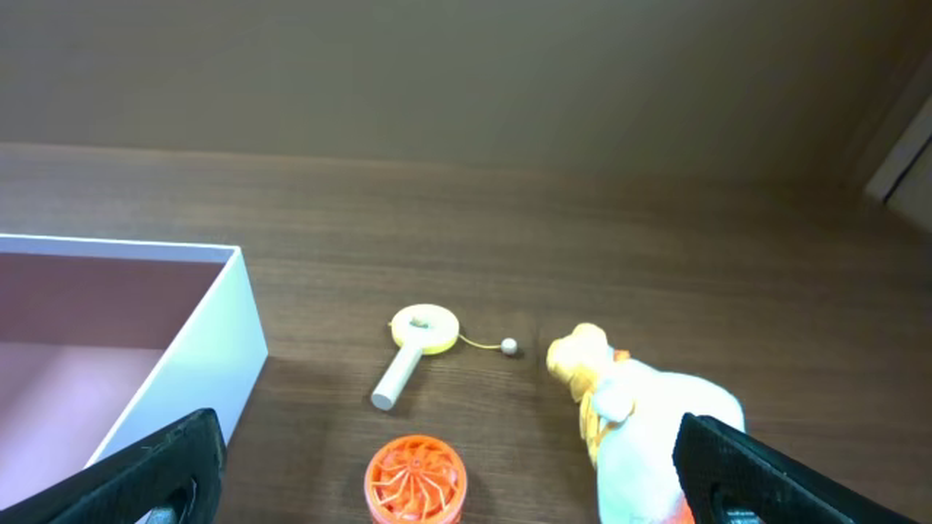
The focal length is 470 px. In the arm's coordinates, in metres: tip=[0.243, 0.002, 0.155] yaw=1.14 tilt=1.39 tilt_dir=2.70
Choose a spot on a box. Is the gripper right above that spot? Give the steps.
Box: pixel (134, 341)
Going straight down, the gripper lands: below the image
Gap right in the image ≈ -0.221 m
Gap up in the image ≈ 0.178 m
Image right, in the arm's axes = (cos(yaw), sin(yaw)) = (cos(1.14), sin(1.14)) = (0.418, 0.909)
Image up, in the arm's axes = (-sin(yaw), cos(yaw)) = (-0.909, 0.418)
Move = gap right · image right + gap up · image up = -0.221 · (0.418, 0.909) + 0.178 · (-0.909, 0.418) = (-0.254, -0.126) m
Target = tip + move = (0.243, 0.002) + (-0.254, -0.126) = (-0.011, -0.124) m
Length of the move = √((-0.254)² + (-0.126)²) = 0.284 m
Lined up (within 0.02 m)? 0.284 ≥ 0.02, so no
